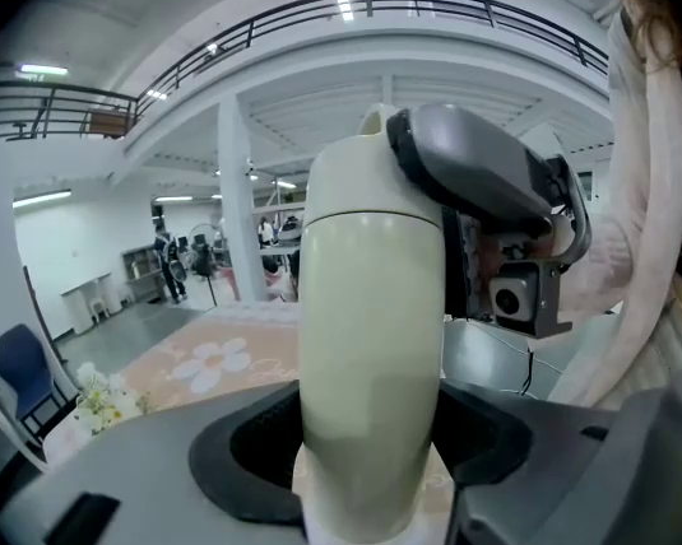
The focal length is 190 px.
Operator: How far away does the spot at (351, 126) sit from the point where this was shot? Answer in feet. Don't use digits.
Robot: Ten feet
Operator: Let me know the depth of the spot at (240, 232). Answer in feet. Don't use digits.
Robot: Six feet
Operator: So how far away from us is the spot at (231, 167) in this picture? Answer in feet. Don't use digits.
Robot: Six feet
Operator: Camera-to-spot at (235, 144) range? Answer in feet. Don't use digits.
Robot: Five feet
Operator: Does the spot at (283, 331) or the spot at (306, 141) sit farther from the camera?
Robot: The spot at (306, 141)
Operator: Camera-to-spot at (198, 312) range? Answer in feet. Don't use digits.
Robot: Eight feet
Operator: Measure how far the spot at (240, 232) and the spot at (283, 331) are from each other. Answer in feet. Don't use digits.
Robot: Six feet
